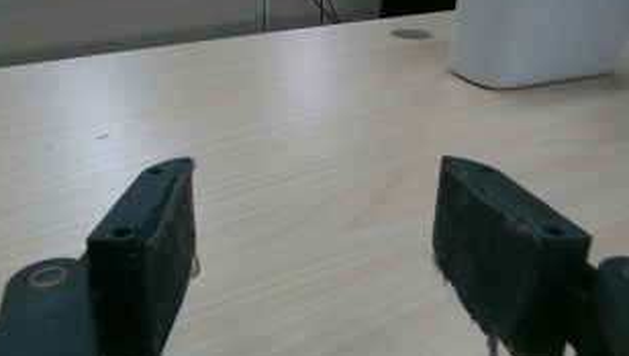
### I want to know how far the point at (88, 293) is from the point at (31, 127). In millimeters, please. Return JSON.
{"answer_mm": 282}

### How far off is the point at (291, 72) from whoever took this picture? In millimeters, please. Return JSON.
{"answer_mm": 398}

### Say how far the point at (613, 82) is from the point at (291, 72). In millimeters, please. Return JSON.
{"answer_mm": 280}

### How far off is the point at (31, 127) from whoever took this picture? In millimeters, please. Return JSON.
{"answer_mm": 287}

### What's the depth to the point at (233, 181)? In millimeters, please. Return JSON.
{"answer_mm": 242}

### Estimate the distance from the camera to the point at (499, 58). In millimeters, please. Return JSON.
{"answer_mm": 359}

